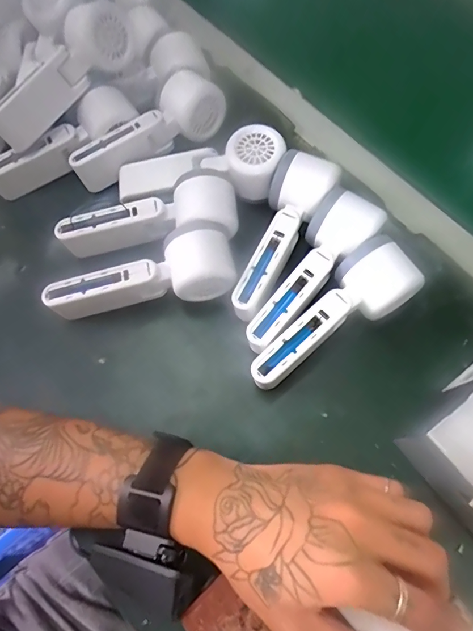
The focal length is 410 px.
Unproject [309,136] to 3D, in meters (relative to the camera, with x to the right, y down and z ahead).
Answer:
(0.082, -0.202, 0.459)

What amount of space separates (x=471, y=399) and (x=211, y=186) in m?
0.27

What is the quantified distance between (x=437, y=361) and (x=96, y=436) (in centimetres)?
28.8

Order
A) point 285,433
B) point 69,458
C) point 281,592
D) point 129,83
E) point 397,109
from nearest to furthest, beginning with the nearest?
point 281,592, point 69,458, point 285,433, point 129,83, point 397,109

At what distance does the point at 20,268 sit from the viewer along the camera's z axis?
0.40 meters

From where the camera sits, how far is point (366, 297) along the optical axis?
34.2 cm

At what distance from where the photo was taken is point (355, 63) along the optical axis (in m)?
1.16

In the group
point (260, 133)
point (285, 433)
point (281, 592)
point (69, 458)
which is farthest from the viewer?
point (260, 133)

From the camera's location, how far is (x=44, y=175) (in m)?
0.42

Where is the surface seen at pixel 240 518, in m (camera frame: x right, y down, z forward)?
(0.003, 0.121, 0.243)

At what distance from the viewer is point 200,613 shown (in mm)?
267

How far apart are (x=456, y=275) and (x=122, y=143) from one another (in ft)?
1.12

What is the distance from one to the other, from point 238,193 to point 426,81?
3.580 ft

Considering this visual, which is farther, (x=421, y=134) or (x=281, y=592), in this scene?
(x=421, y=134)

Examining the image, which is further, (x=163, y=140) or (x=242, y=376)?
(x=163, y=140)

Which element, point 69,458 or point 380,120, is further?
point 380,120

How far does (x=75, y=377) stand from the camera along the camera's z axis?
36.1cm

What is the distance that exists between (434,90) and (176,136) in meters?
1.09

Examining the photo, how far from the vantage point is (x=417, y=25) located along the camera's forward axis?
1.06 metres

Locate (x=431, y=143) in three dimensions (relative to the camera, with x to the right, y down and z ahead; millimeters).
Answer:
(622, -548, 1299)

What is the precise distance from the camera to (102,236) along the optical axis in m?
0.38

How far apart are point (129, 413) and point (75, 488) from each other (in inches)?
3.53

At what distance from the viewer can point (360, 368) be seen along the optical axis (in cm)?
35.9
